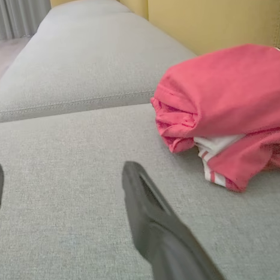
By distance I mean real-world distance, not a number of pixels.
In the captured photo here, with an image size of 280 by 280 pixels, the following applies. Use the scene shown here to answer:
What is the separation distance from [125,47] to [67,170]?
0.590 metres

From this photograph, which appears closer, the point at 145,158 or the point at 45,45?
the point at 145,158

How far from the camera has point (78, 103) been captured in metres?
0.609

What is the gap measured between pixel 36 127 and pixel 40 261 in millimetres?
241

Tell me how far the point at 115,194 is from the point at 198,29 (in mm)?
691

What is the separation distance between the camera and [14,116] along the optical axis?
589 millimetres

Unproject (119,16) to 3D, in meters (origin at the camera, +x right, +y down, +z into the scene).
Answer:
(-0.091, -0.548, 1.343)

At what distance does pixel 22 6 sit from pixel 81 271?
373.8 cm

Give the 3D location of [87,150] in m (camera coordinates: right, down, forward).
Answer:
(-0.059, 0.012, 0.337)

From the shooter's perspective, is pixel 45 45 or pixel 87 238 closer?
pixel 87 238

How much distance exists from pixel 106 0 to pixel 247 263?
229.3 cm

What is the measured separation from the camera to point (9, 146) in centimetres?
35.1

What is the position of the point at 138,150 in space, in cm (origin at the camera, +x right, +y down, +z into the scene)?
(-0.3, 1.1, 33.6)

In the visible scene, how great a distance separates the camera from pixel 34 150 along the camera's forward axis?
13.33 inches

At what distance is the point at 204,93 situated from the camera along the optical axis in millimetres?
296

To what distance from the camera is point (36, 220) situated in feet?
0.785

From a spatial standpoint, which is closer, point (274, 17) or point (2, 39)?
point (274, 17)

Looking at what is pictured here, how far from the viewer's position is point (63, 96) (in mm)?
613

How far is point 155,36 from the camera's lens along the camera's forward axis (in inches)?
36.78

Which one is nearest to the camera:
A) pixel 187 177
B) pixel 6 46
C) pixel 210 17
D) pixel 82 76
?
pixel 187 177

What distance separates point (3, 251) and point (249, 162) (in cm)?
21.5

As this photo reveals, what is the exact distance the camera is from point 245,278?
0.689ft

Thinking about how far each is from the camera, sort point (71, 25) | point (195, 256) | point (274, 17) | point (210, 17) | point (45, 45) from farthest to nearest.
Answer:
point (71, 25), point (45, 45), point (210, 17), point (274, 17), point (195, 256)
